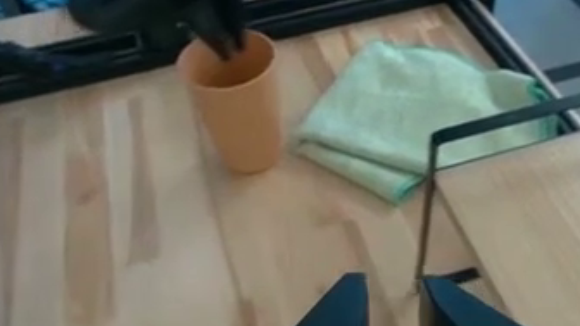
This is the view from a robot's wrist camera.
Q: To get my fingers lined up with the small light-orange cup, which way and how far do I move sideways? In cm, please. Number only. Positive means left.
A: 11.1
